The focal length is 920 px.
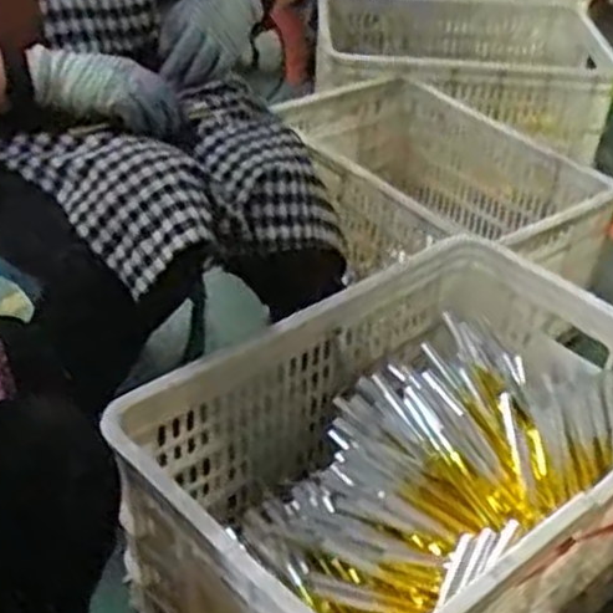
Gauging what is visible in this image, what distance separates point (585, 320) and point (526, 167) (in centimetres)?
40.4

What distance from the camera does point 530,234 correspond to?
1.189 m

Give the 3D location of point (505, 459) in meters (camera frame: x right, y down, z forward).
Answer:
(0.223, 0.171, 1.019)

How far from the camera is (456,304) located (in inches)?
43.44

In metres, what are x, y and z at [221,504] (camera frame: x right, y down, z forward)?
(-0.092, 0.216, 1.006)

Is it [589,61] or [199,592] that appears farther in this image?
[589,61]

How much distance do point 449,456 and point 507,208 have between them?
566mm

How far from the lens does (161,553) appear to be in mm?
829

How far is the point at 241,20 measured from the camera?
102.9 centimetres

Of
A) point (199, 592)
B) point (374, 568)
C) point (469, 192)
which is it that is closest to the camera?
point (199, 592)

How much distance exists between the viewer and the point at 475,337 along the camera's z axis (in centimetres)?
108.7

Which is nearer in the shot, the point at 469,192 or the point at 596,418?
the point at 596,418

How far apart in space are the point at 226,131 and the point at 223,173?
0.072 m

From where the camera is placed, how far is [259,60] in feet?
7.057

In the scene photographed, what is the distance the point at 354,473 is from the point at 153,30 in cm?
55.6

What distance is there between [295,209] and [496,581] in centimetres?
43.6

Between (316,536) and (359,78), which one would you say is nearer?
(316,536)

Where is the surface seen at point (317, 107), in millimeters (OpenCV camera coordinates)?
(19, -318, 1488)

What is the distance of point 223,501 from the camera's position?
100.4 centimetres

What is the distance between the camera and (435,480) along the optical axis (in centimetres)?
99.7

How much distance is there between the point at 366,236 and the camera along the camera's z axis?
1.390 metres

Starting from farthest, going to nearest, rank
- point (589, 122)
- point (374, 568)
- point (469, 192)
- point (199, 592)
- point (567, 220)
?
1. point (589, 122)
2. point (469, 192)
3. point (567, 220)
4. point (374, 568)
5. point (199, 592)

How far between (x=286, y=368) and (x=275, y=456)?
0.125 m
